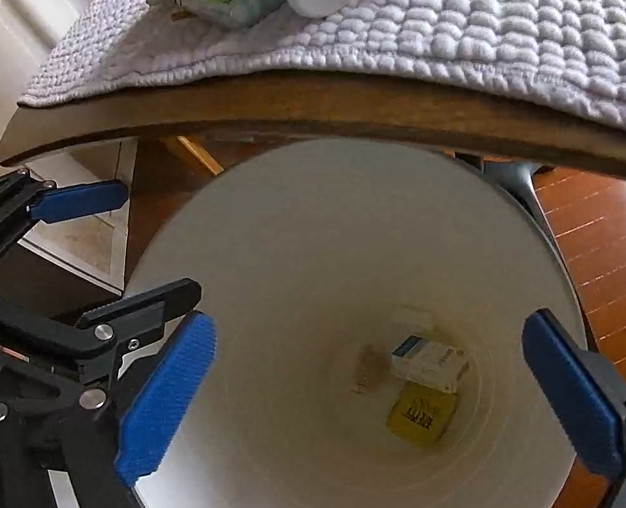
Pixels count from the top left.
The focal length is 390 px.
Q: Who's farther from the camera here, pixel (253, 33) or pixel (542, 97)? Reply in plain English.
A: Given pixel (253, 33) and pixel (542, 97), the farther one from the lens is pixel (253, 33).
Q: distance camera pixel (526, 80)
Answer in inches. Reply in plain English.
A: In this image, the depth of pixel (526, 80) is roughly 3.0 inches.
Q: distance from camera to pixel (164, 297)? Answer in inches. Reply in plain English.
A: Pixel (164, 297) is at a depth of 4.7 inches.
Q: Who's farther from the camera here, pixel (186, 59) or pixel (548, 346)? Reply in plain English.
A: When pixel (186, 59) and pixel (548, 346) are compared by camera distance, the farther is pixel (186, 59).
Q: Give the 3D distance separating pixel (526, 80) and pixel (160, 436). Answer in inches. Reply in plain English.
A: A string stretched from pixel (526, 80) to pixel (160, 436) would measure 4.8 inches.
